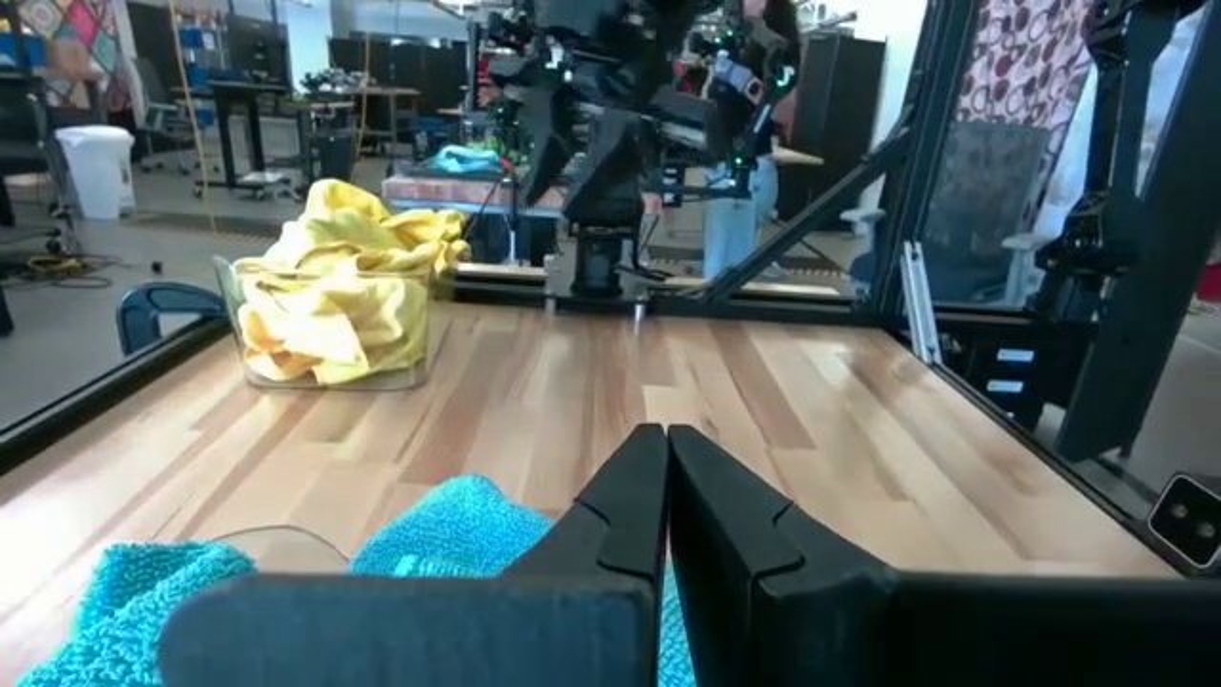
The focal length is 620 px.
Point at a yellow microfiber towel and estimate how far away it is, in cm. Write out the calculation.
Pixel: (332, 292)
Edge pixels: (236, 262), (426, 312)
Size in the image = √((426 − 236)² + (312 − 262)²) = 196 px
True size ≈ 15.7 cm
Depth = focal length × true size / size in the image = 620 × 15.7 / 196 = 49.7 cm
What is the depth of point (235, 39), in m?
4.06
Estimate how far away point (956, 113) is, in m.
0.69
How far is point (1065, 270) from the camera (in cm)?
77.9
